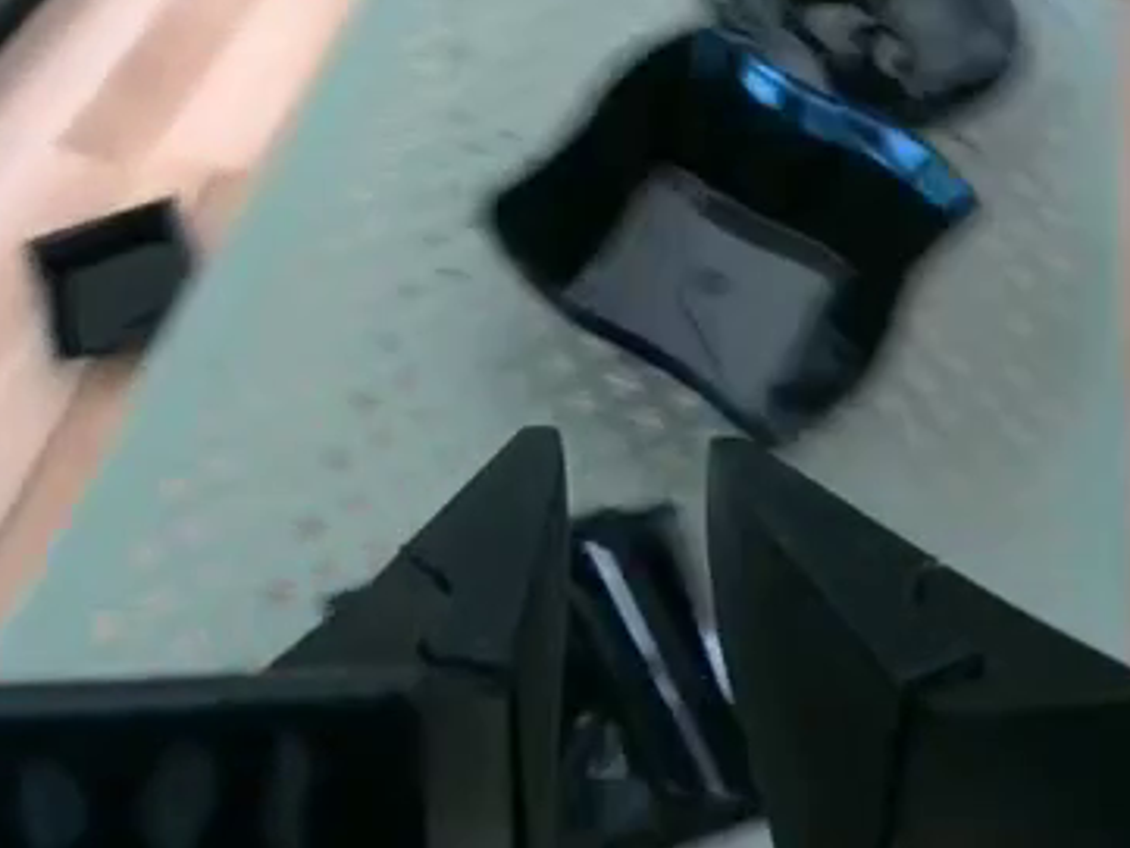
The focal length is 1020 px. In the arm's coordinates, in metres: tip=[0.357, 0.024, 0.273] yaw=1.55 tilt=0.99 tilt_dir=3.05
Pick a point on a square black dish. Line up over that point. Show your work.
Square black dish: pixel (724, 223)
Spot straight below the gripper: below the picture
Error right in the picture ≈ 0.043 m
Error up in the picture ≈ 0.122 m
Picture right, in the arm's axes = (cos(yaw), sin(yaw)) = (cos(1.55), sin(1.55)) = (0.021, 1.000)
Picture up, in the arm's axes = (-sin(yaw), cos(yaw)) = (-1.000, 0.021)
Move = error right * picture right + error up * picture up = 0.043 * (0.021, 1.000) + 0.122 * (-1.000, 0.021) = (-0.121, 0.046) m
Target = tip + move = (0.357, 0.024) + (-0.121, 0.046) = (0.236, 0.070) m
Distance to move = sqrt((-0.121)^2 + 0.046^2) = 0.129 m
Lined up already (within 0.02 m)? 0.129 >= 0.02, so no
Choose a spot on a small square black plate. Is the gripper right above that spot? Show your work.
Small square black plate: pixel (114, 264)
Spot straight below the gripper: below the picture
Error right in the picture ≈ -0.167 m
Error up in the picture ≈ 0.210 m
Picture right, in the arm's axes = (cos(yaw), sin(yaw)) = (cos(1.55), sin(1.55)) = (0.021, 1.000)
Picture up, in the arm's axes = (-sin(yaw), cos(yaw)) = (-1.000, 0.021)
Move = error right * picture right + error up * picture up = -0.167 * (0.021, 1.000) + 0.210 * (-1.000, 0.021) = (-0.214, -0.163) m
Target = tip + move = (0.357, 0.024) + (-0.214, -0.163) = (0.143, -0.139) m
Distance to move = sqrt((-0.214)^2 + (-0.163)^2) = 0.269 m
Lined up (within 0.02 m)? 0.269 >= 0.02, so no
